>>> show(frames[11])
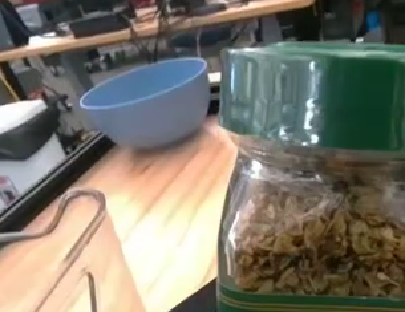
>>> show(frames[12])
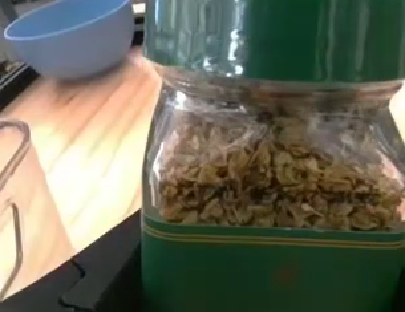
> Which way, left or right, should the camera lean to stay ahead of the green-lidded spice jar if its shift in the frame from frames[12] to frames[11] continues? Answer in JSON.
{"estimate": "right"}
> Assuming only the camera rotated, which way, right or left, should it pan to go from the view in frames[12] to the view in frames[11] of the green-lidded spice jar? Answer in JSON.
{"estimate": "left"}
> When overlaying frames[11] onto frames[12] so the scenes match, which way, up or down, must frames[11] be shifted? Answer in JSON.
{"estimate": "up"}
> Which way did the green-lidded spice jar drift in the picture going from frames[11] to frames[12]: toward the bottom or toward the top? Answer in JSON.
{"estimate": "toward the top"}
